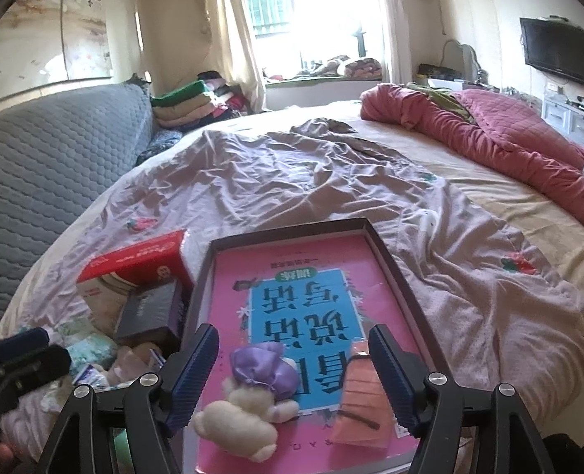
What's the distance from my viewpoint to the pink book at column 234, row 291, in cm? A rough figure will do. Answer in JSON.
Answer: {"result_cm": 30}
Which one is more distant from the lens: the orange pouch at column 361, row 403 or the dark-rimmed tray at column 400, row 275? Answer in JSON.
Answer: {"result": "dark-rimmed tray"}
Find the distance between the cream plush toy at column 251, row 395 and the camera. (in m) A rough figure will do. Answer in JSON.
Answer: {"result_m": 0.16}
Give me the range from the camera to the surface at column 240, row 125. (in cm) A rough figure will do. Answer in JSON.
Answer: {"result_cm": 134}
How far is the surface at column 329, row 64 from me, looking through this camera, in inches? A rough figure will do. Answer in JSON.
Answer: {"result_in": 105}
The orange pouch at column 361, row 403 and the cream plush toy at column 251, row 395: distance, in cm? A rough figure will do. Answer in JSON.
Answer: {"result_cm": 8}
